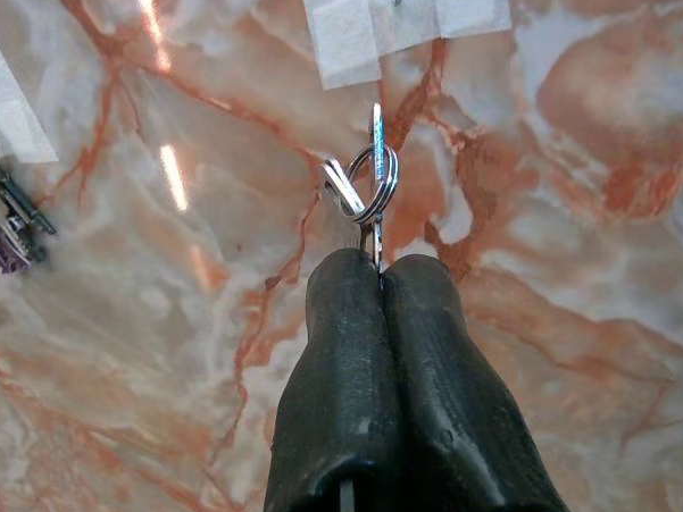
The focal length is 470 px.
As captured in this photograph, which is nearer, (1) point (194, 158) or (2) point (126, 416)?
(1) point (194, 158)

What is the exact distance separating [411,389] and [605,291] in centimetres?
26.8

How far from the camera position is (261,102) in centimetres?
27.7

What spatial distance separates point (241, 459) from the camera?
1.377 feet

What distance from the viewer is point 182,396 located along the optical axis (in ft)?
1.314

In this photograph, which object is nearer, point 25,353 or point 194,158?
point 194,158

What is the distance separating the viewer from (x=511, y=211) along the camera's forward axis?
0.893 ft

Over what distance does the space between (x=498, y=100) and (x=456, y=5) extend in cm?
5.4

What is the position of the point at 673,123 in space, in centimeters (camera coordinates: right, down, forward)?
(17.4, -7.0, 23.5)

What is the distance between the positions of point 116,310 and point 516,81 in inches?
13.21

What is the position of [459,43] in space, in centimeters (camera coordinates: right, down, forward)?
(6.3, -11.2, 24.1)

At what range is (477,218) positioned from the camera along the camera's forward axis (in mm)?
278

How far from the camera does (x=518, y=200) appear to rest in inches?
10.57

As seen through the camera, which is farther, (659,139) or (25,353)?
(25,353)

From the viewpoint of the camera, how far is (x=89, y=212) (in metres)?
0.337

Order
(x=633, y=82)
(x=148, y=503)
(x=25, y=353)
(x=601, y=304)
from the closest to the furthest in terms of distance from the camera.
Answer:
(x=633, y=82), (x=601, y=304), (x=25, y=353), (x=148, y=503)

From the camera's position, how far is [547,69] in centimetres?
23.7

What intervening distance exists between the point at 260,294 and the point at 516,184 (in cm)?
18.9

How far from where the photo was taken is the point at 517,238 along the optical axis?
10.96 inches

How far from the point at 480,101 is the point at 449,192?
5.4 centimetres

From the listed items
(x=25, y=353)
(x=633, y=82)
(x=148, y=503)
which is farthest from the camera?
(x=148, y=503)

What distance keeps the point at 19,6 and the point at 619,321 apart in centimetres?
42.3

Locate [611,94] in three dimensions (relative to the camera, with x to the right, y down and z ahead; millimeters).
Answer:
(142, -84, 236)
